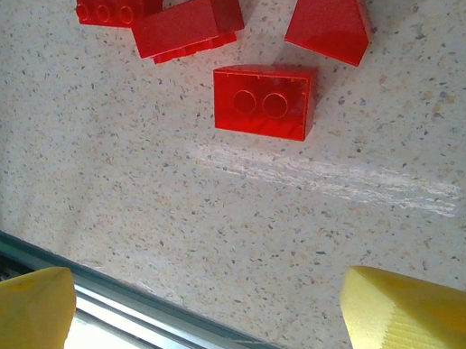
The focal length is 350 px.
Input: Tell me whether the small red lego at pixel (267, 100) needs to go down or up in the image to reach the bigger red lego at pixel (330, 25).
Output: up
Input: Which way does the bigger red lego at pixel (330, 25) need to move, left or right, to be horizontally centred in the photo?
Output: left
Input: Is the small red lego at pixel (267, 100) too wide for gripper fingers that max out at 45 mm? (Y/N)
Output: N.
